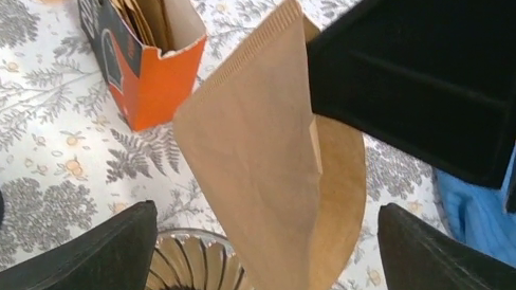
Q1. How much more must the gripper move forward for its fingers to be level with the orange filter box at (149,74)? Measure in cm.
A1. 19.3 centimeters or so.

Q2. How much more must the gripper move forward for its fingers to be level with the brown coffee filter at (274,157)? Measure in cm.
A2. 2.6 centimeters or so.

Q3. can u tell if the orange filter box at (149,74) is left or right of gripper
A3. Should be left.

